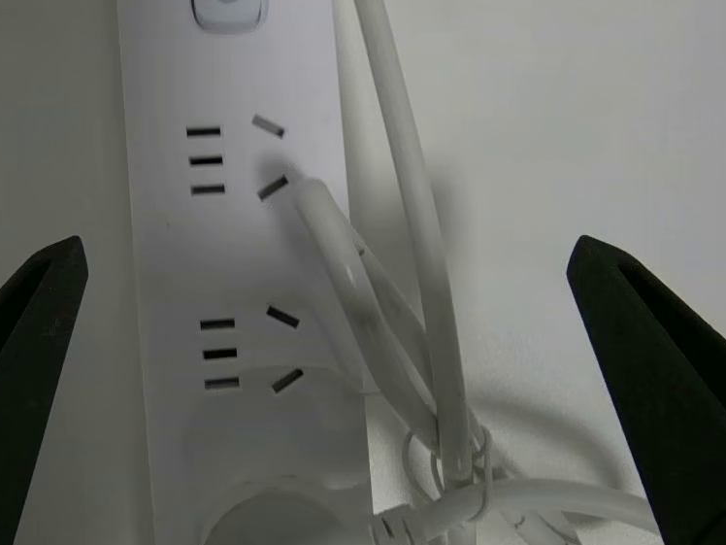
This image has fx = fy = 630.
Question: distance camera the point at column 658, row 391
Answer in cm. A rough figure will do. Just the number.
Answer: 10

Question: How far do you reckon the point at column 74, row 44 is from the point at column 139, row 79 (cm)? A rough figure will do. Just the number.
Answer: 5

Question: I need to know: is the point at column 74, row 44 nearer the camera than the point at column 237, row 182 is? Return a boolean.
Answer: False

